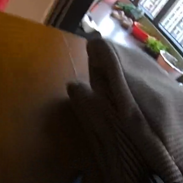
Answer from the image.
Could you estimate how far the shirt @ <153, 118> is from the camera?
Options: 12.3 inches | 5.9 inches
5.9 inches
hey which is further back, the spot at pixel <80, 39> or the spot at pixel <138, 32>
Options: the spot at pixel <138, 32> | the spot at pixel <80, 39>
the spot at pixel <138, 32>
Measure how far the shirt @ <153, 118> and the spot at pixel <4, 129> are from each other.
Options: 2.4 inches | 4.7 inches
4.7 inches
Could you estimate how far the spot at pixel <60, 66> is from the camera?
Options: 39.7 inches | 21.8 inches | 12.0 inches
12.0 inches
